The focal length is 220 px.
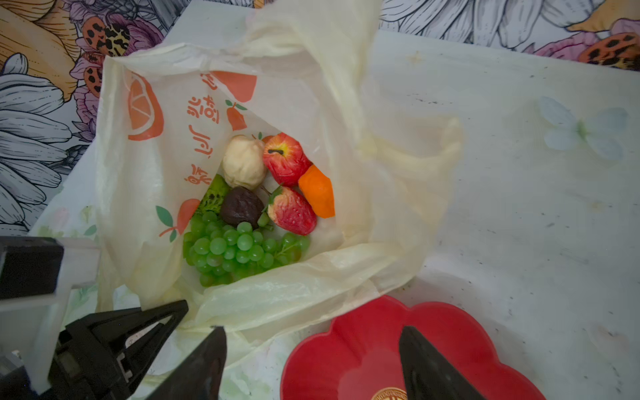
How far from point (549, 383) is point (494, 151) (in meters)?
0.265

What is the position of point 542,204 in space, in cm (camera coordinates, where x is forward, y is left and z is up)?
(29.0, -29.7, 1.0)

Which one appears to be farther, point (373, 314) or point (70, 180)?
point (70, 180)

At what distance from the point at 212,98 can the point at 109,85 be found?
0.326ft

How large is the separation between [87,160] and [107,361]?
42.0 centimetres

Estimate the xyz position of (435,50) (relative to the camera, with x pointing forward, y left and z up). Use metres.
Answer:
(0.384, -0.209, 0.259)

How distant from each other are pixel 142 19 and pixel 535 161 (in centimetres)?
80.3

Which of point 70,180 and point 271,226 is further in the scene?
point 70,180

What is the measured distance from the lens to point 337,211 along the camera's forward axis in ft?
0.851

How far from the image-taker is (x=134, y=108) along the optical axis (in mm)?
194

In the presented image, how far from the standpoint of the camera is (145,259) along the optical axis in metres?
0.215

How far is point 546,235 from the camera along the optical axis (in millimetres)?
279

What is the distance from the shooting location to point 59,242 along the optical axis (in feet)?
0.516

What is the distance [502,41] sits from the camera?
36.7cm

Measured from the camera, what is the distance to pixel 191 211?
254mm

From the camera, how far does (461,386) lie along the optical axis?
6.1 centimetres

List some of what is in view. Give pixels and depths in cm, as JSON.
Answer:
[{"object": "plastic bag", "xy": [152, 173], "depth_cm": 20.9}, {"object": "dark mangosteen", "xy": [241, 206], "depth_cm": 29.3}, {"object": "bumpy green fruit", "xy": [215, 197], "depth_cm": 30.5}]

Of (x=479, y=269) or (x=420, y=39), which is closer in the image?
(x=479, y=269)
